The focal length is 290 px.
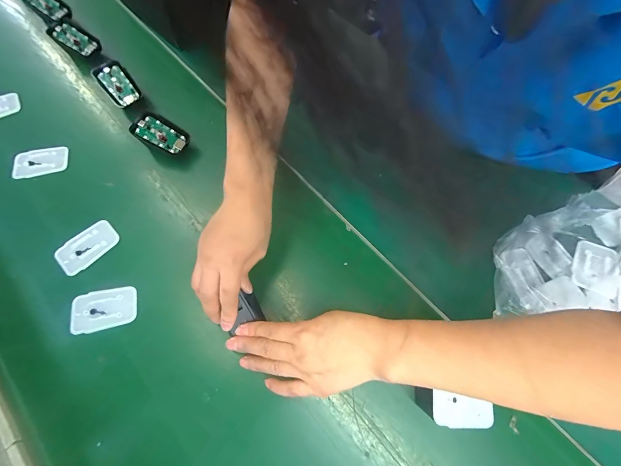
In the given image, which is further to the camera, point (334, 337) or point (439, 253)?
point (439, 253)

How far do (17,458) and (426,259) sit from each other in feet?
1.532

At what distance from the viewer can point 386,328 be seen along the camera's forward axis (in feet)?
0.822

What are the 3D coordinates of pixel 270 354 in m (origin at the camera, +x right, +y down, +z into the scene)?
(-0.039, 0.119, 0.279)

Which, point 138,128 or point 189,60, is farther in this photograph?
point 189,60

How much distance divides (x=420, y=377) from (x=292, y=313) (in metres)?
0.162

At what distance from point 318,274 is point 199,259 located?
0.144 m

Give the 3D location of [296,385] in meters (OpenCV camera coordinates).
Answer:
(-0.014, 0.145, 0.274)

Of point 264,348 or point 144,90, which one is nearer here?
point 264,348

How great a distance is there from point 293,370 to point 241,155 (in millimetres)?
219

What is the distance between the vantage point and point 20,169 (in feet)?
1.295

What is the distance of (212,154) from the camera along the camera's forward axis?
43.4cm

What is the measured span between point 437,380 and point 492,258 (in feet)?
0.612

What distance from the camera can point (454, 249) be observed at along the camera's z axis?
341 millimetres

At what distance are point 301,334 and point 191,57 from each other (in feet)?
1.609

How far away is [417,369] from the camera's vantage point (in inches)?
9.15

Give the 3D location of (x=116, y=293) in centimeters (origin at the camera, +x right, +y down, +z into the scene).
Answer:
(-22.9, 7.1, 33.8)

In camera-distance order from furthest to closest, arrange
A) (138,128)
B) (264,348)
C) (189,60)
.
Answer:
(189,60)
(138,128)
(264,348)

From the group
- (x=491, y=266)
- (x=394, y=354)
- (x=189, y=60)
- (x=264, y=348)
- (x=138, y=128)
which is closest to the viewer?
(x=394, y=354)

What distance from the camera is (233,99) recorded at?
0.301 m

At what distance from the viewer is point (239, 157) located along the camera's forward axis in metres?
0.301

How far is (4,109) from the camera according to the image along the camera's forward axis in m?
0.438

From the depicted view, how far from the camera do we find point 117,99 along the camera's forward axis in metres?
0.430
